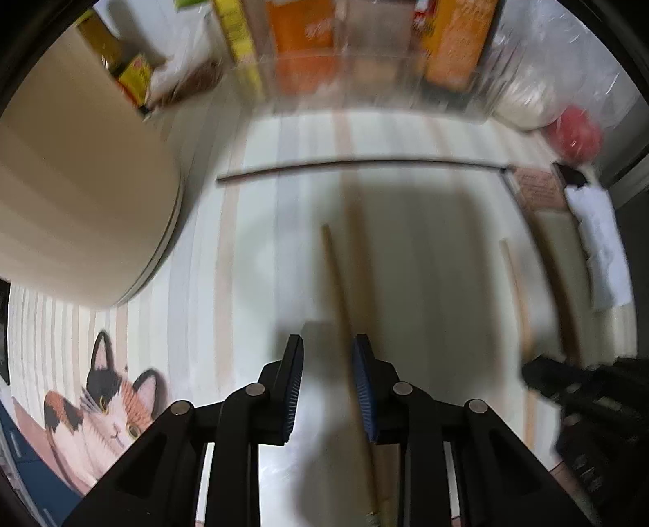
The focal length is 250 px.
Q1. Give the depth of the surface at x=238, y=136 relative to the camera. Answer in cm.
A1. ~17.8 cm

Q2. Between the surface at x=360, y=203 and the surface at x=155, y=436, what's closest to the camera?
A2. the surface at x=155, y=436

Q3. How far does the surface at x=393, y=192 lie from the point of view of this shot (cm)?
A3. ~15.7 cm

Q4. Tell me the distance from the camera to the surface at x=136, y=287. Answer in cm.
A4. ~13.9 cm

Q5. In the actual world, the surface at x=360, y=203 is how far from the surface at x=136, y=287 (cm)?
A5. ~16.4 cm

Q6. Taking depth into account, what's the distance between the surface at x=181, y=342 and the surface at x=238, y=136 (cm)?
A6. ~16.0 cm

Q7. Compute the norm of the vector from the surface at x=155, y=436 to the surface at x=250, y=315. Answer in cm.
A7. ~9.2 cm

